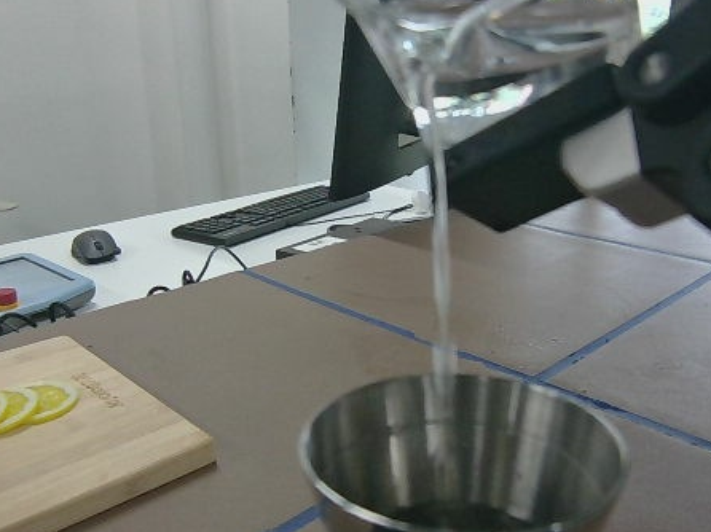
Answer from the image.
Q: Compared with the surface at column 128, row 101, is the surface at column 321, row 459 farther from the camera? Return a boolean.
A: False
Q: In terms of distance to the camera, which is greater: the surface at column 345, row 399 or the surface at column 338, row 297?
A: The surface at column 338, row 297 lies farther out.
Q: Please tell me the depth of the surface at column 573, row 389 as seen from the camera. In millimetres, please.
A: Roughly 565 millimetres from the viewpoint.
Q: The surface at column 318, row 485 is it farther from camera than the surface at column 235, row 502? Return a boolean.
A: False
